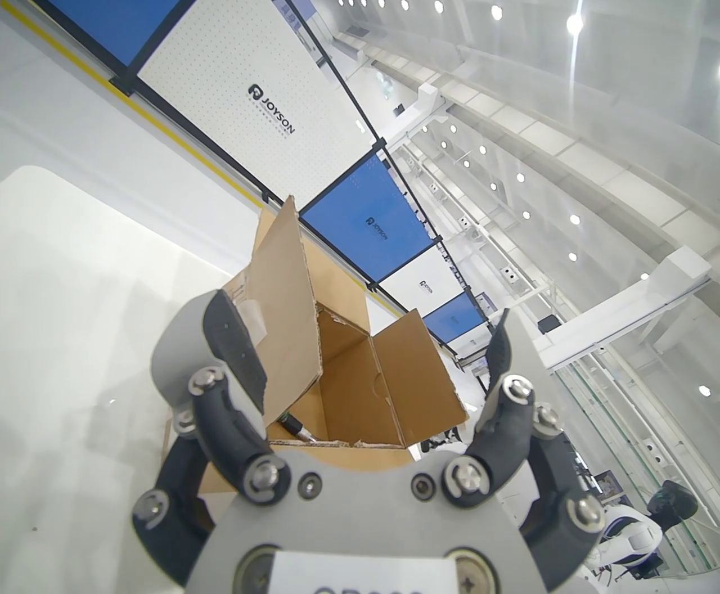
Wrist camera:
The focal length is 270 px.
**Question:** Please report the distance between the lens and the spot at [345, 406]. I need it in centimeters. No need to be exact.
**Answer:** 54 cm

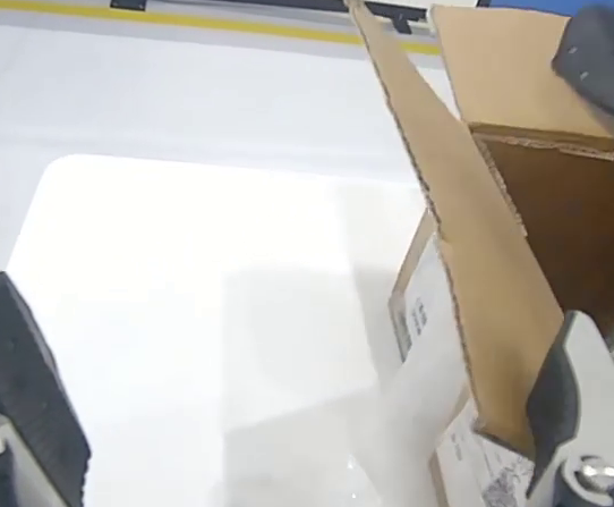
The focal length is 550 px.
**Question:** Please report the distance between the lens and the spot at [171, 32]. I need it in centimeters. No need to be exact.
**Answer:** 214 cm

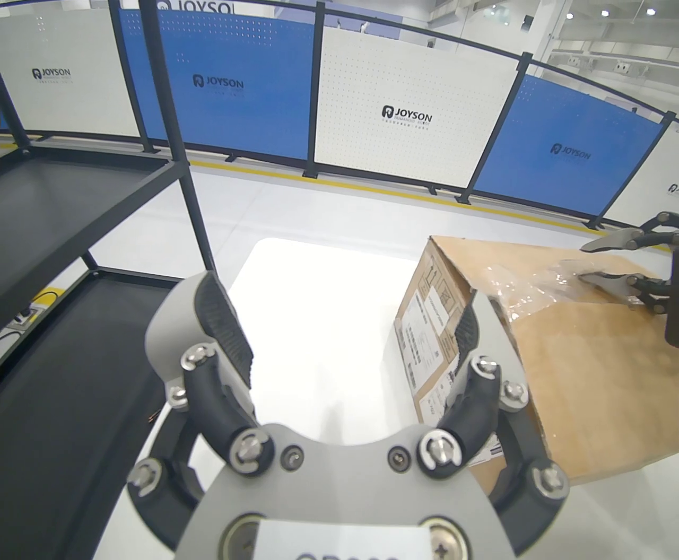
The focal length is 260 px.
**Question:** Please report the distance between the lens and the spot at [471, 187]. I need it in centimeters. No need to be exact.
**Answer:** 240 cm

